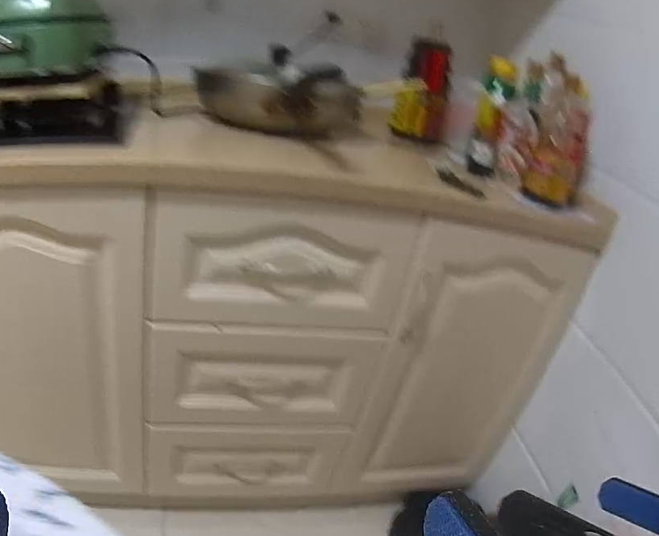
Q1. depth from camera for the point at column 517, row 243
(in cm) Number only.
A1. 91.4

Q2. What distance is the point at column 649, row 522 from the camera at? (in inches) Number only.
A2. 6.1

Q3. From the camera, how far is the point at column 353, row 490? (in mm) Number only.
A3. 1160

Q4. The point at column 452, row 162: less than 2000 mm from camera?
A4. yes

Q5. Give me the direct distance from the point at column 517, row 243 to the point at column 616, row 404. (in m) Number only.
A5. 0.356

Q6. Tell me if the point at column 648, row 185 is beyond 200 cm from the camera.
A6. no

